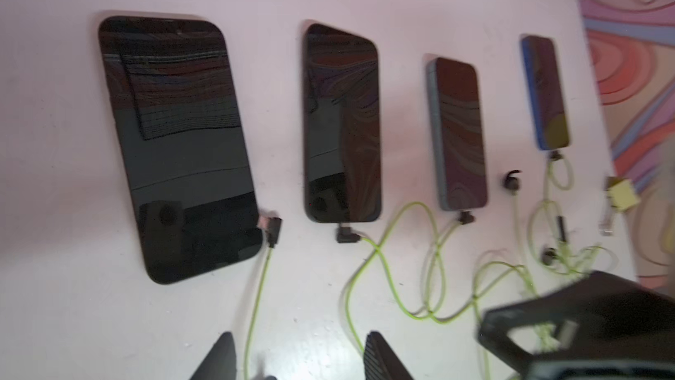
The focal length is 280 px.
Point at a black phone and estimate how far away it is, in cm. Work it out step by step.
Pixel: (453, 89)
Edges: (450, 59), (465, 209)
Apparent size = sqrt((465 - 450)^2 + (209 - 59)^2) = 151 px
True size: about 14.8 cm
Distance = focal length * true size / apparent size = 280 * 14.8 / 151 = 27.4 cm
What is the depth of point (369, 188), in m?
0.23
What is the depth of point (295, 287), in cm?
20.2
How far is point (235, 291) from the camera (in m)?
0.18
